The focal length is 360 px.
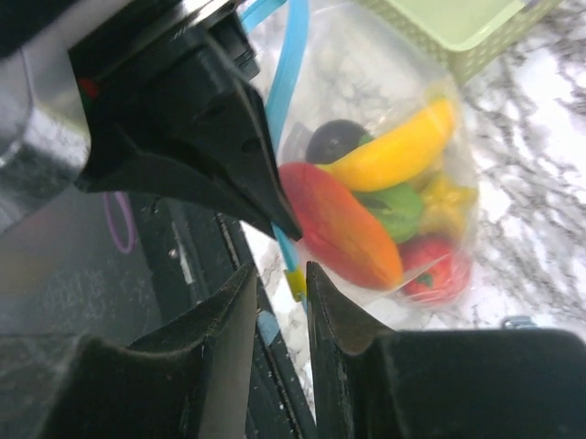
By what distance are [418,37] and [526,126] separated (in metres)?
0.137

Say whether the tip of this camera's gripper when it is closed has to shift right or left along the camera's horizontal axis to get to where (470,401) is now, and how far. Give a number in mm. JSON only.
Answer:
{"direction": "right", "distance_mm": 21}

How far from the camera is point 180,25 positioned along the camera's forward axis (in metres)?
0.093

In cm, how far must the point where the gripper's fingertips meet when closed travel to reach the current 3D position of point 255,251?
29.6

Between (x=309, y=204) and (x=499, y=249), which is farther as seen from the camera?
(x=499, y=249)

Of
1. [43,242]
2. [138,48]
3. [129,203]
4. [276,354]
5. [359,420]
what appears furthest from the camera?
[43,242]

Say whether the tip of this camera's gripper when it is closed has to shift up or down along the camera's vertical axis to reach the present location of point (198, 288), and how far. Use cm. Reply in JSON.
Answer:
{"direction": "down", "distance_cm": 6.7}

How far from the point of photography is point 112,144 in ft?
0.324

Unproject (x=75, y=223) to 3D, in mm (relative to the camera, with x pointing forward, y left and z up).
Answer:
(571, 352, -4)

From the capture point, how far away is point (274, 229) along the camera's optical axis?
17.7 centimetres

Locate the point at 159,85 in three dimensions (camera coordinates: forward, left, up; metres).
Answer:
(0.094, 0.036, 0.036)

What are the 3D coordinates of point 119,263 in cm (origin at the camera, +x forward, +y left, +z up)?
(52.0, 25.6, -6.2)

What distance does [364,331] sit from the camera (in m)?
0.077

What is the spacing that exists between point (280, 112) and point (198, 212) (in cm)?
33.7

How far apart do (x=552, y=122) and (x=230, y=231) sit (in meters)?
0.368

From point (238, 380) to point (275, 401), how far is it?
0.341m

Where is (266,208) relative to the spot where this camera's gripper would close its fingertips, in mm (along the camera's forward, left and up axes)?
(14, 7, 25)

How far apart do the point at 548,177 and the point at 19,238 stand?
2.558ft

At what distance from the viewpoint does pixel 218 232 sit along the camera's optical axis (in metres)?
0.467

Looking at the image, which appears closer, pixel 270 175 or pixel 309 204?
pixel 270 175

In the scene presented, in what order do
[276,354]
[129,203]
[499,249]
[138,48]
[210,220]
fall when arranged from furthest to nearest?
[129,203]
[210,220]
[276,354]
[499,249]
[138,48]

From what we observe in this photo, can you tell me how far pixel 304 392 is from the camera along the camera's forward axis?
0.388 metres

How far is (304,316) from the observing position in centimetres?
40.1

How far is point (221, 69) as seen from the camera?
0.092 metres

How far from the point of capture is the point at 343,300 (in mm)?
99

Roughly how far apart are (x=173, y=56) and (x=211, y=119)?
20 millimetres

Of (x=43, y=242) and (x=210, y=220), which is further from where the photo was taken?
(x=43, y=242)
